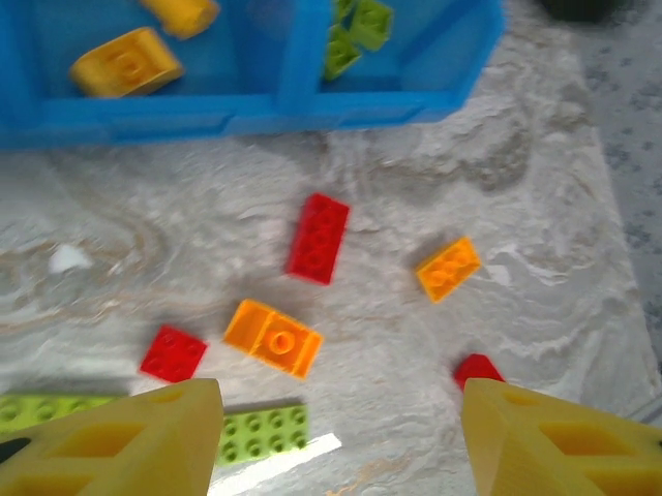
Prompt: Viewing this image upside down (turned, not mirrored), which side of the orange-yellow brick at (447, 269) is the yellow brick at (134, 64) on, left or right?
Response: Right

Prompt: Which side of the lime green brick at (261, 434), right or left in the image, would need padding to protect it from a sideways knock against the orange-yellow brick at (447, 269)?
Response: Right

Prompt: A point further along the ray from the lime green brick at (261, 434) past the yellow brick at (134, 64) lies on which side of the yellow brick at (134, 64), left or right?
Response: Left

